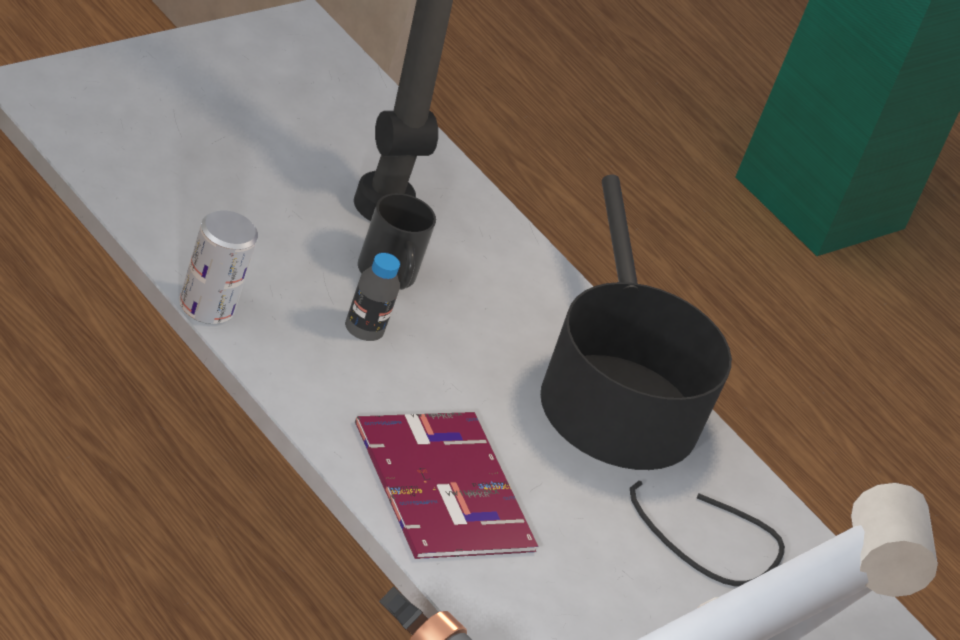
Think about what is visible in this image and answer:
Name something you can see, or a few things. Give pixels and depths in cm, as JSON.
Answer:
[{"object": "can", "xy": [218, 267], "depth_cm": 378.7}, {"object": "pot", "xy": [633, 365], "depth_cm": 399.9}]

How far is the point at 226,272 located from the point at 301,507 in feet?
3.126

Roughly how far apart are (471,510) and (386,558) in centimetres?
12.5

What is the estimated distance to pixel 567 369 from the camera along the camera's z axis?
12.579ft

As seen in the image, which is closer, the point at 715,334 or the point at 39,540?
the point at 715,334

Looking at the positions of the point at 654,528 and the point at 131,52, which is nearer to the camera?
the point at 654,528

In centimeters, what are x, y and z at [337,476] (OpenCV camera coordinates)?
(-15.8, 17.3, 371.1)

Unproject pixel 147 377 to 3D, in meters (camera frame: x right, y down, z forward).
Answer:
(-0.476, 0.082, 4.806)

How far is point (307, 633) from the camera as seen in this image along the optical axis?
450.7 cm

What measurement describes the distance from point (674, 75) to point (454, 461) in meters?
2.113

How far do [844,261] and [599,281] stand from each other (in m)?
0.468

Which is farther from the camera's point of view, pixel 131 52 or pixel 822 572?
pixel 131 52

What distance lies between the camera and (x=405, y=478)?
372.6cm

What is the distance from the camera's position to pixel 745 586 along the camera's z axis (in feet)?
11.134

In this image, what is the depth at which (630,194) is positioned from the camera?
17.951 ft

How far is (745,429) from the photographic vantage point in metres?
5.096

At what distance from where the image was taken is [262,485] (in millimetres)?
4702

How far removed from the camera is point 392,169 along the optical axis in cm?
403.5
